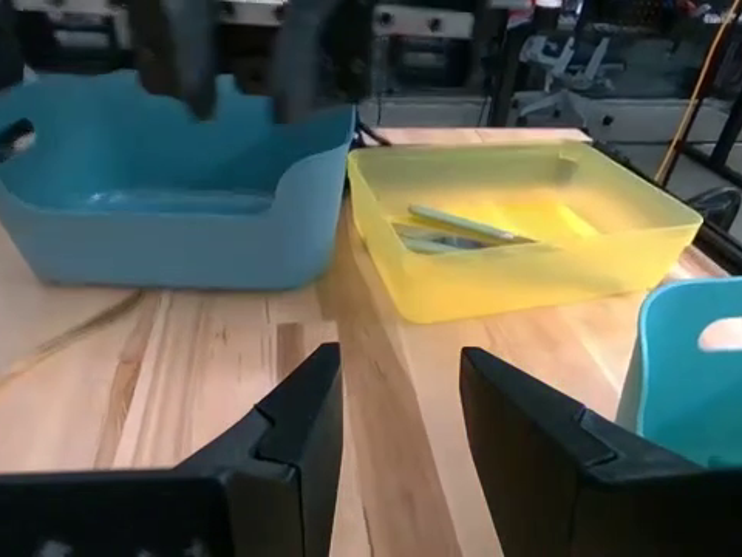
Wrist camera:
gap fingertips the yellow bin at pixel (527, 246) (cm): 27.0
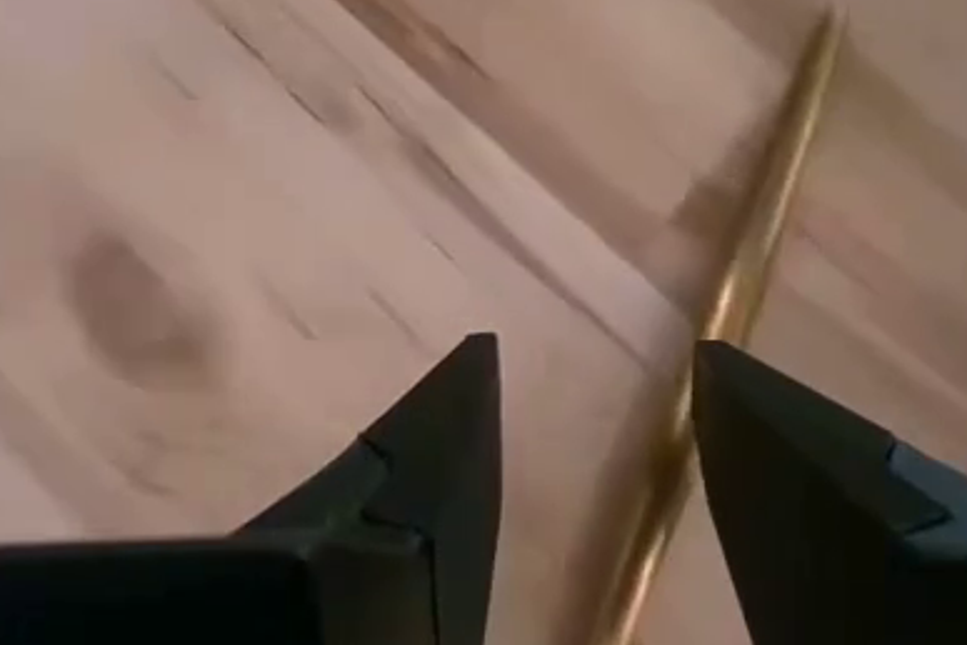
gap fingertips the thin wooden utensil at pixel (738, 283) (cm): 3.6
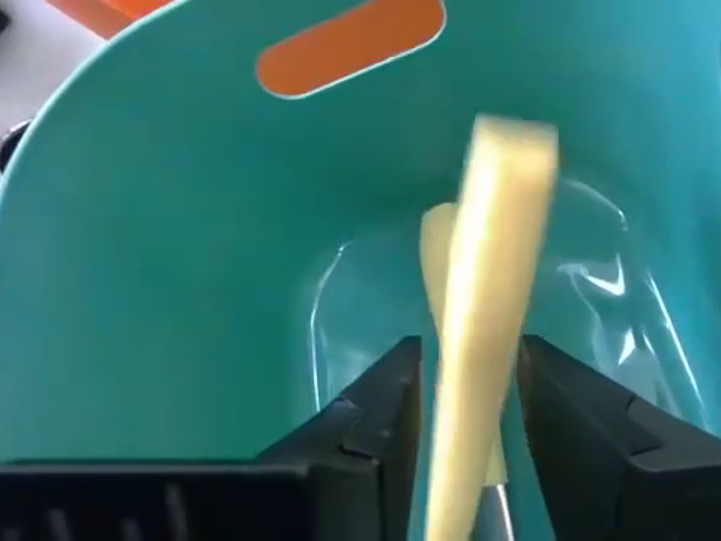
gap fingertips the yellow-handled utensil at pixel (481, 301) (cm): 1.7
